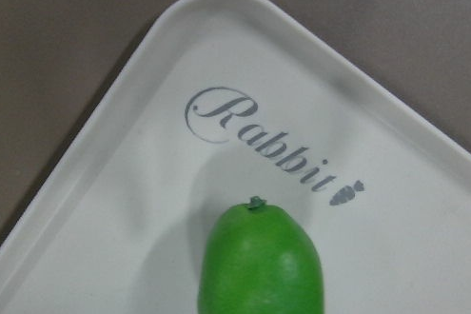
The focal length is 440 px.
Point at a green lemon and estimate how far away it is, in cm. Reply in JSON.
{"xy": [261, 292], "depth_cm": 14.7}
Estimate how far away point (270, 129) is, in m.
0.200
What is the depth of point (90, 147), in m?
0.191
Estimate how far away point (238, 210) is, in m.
0.177
